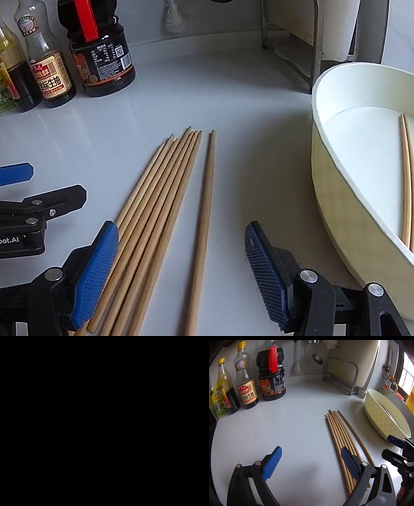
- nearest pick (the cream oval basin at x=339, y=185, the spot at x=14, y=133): the cream oval basin at x=339, y=185
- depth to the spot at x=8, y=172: 183 mm
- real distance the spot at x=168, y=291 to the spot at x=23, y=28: 436 mm
